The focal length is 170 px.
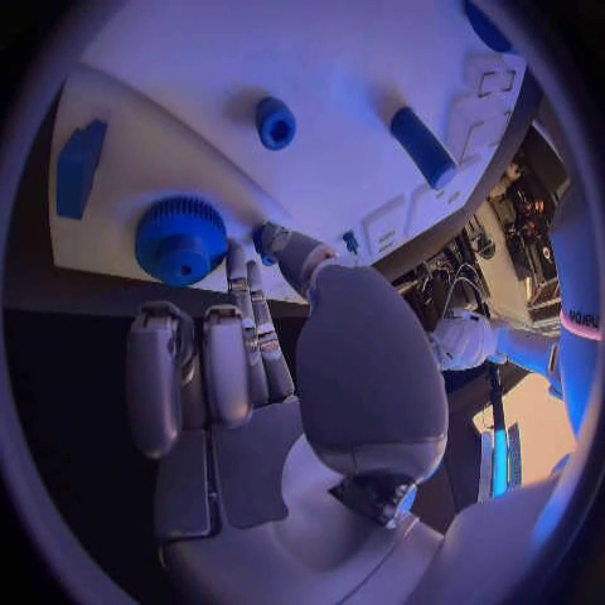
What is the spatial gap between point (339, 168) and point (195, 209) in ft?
0.298

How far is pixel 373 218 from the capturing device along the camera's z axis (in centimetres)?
16.5

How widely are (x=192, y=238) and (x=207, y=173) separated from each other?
3.1 centimetres

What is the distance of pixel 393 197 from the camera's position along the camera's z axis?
0.489 feet

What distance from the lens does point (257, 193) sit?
97 millimetres

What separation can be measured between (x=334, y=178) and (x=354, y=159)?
0.018 metres

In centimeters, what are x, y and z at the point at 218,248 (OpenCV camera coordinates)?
(-5.3, -2.9, 10.4)

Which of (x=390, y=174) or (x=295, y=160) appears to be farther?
(x=390, y=174)

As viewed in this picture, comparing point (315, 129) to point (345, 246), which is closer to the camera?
point (315, 129)

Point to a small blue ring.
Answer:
[276, 121]

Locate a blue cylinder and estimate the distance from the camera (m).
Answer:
(422, 146), 0.057 m

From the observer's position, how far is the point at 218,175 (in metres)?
0.076

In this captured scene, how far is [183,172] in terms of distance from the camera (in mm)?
64

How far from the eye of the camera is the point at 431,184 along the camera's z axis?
62 mm

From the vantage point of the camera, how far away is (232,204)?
0.096 meters

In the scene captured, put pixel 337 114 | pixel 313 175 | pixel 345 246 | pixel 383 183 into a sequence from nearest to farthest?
pixel 337 114, pixel 313 175, pixel 383 183, pixel 345 246

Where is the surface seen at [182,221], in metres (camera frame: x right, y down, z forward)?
(-0.063, -0.035, 0.075)

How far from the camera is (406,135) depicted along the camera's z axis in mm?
63

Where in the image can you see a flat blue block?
(78, 164)

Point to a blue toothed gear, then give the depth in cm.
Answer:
[180, 238], 8.0 cm
